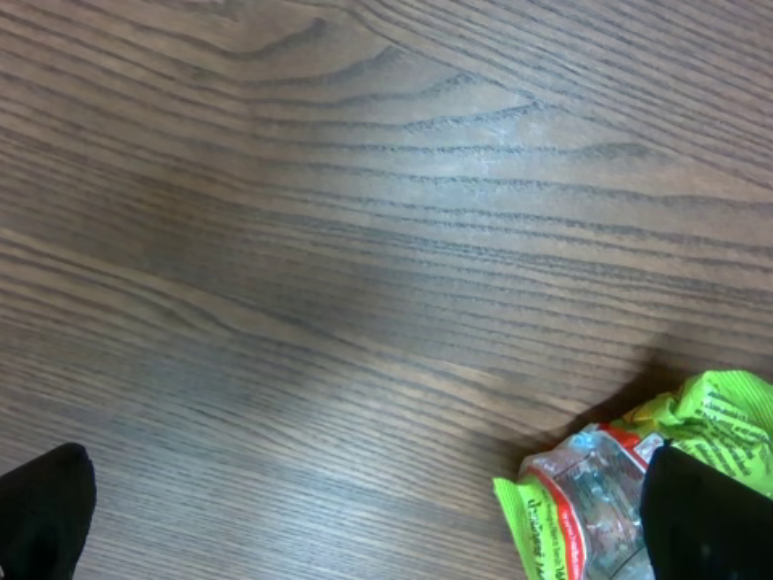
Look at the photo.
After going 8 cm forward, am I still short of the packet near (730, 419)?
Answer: Yes
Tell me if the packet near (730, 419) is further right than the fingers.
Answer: Yes
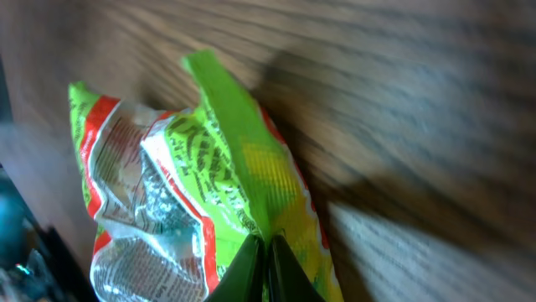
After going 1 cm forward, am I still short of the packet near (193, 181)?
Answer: Yes
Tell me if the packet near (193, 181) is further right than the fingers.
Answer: No
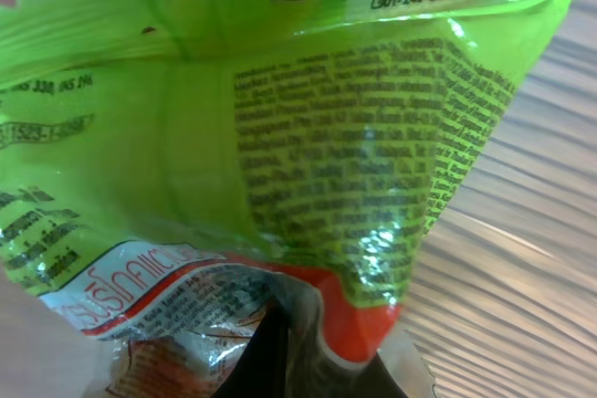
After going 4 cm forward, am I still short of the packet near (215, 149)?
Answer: No
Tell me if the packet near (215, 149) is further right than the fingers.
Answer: No
